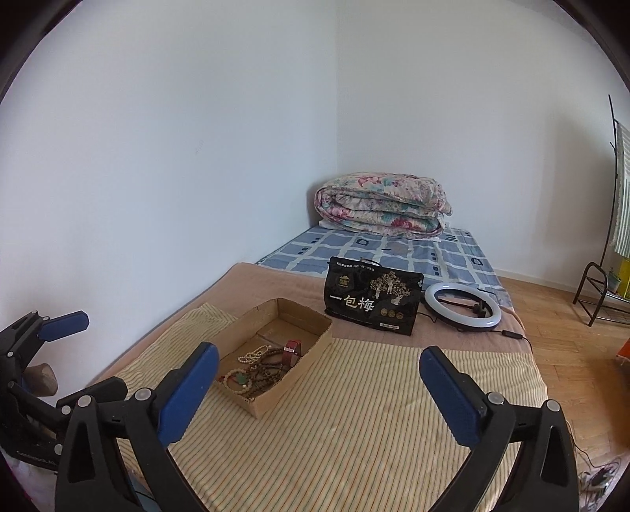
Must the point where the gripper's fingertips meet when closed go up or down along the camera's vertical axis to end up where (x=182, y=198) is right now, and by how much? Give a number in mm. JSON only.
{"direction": "up", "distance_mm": 249}

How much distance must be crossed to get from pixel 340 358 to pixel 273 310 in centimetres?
20.5

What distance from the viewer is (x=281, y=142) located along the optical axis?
3.202ft

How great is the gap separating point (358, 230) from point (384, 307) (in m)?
0.831

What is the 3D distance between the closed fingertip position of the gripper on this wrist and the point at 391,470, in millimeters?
307

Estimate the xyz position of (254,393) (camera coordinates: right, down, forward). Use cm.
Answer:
(-11.3, 21.6, 39.0)

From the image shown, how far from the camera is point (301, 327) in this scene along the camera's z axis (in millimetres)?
568

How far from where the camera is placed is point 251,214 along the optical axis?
90.5 centimetres

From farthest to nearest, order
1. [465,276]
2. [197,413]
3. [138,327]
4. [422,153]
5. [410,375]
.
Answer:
1. [422,153]
2. [465,276]
3. [138,327]
4. [410,375]
5. [197,413]

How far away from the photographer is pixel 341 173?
1.690 meters

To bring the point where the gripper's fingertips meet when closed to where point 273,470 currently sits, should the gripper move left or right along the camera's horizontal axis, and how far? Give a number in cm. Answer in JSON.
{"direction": "left", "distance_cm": 6.5}

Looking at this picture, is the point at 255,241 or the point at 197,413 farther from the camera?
the point at 255,241

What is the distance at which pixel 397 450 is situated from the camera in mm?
290

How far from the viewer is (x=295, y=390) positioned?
41.2cm

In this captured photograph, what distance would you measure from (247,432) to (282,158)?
41.31 inches

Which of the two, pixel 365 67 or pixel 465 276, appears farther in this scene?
pixel 365 67

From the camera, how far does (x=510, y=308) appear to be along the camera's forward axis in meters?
0.623

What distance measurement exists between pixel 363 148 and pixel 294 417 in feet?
5.538

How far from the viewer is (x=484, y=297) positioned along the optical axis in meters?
0.643

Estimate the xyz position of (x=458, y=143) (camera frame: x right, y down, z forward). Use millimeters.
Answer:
(969, -890, 1280)

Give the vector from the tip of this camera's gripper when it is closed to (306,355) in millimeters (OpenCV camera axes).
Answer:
(-19, 111, 293)

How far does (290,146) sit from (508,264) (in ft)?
5.738

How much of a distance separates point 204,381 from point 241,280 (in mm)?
722

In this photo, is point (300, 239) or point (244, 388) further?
point (300, 239)

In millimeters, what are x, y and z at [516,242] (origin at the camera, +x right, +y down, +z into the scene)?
(1505, -233, 1359)

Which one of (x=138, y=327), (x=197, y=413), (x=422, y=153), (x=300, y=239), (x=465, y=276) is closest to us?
(x=197, y=413)

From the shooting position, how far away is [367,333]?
559mm
